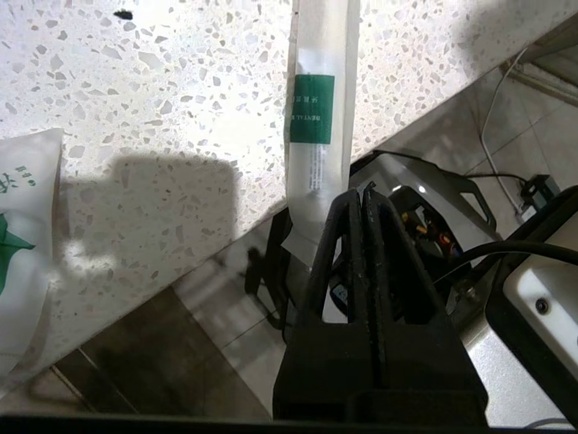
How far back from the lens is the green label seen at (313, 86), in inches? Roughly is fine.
6in
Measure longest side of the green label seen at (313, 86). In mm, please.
28mm
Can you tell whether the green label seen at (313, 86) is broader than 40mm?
no
